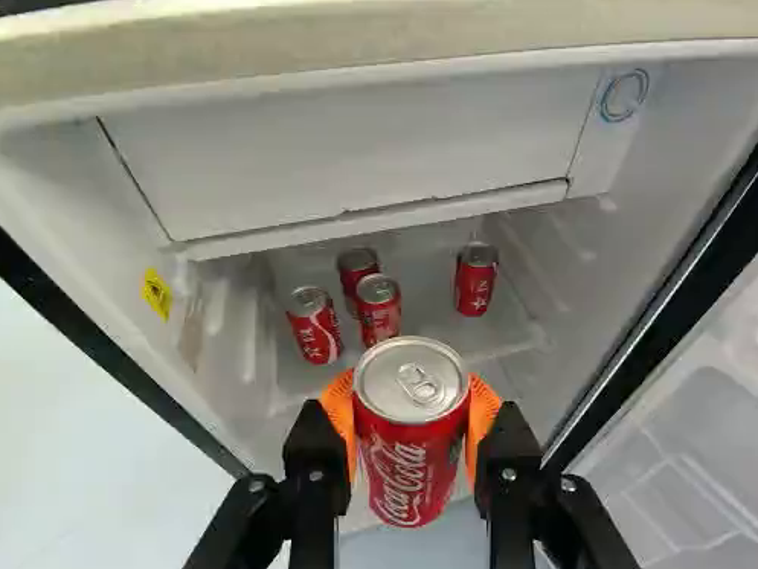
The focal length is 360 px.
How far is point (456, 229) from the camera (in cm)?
66.4
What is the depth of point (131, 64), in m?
0.13
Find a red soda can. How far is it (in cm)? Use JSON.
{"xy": [311, 315], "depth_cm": 43.1}
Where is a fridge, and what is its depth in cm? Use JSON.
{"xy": [162, 159], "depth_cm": 22.1}
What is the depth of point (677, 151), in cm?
27.7
